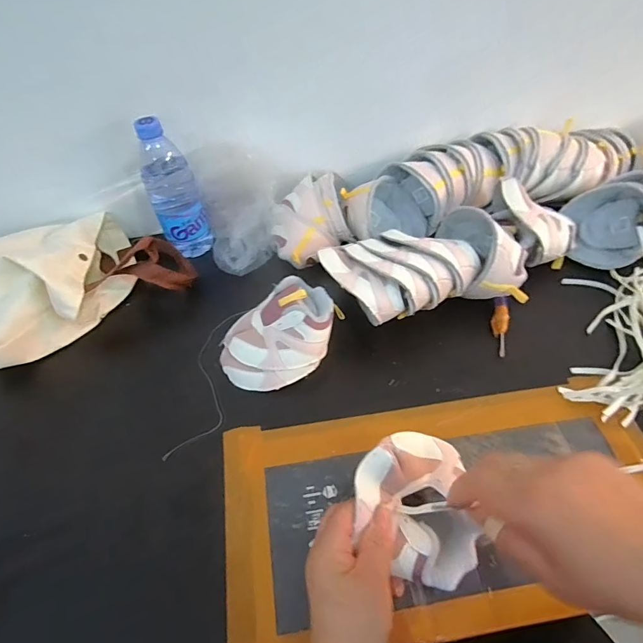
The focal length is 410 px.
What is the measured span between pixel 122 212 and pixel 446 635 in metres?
0.687

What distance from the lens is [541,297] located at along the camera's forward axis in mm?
536

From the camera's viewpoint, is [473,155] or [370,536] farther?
[473,155]

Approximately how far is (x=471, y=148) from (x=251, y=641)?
0.657 m

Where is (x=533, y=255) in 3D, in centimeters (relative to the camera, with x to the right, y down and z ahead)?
(28.2, -8.8, 54.8)

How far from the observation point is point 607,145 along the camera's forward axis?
61.4 cm

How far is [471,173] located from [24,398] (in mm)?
682

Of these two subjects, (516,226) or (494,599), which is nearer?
(494,599)

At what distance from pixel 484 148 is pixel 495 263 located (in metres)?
0.231

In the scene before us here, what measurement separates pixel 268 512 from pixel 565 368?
0.378 metres

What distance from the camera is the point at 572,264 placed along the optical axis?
58.4cm

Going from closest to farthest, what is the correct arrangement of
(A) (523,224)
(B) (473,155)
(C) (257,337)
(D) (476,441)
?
(D) (476,441) → (C) (257,337) → (A) (523,224) → (B) (473,155)

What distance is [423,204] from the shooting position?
63.9 cm

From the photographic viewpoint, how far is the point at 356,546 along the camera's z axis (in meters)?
0.321

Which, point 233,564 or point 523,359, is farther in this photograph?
point 523,359

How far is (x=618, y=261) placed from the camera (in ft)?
1.863

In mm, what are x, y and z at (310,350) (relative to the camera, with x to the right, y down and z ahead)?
(-13, 33, 463)

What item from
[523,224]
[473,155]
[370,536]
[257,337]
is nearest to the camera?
[370,536]

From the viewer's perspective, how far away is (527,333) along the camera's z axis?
50.5 centimetres

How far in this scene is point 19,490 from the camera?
46.1 cm

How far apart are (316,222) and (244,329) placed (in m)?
0.194

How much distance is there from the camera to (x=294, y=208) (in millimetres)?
589

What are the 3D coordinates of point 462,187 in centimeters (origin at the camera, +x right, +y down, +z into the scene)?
(20.4, -19.5, 60.1)
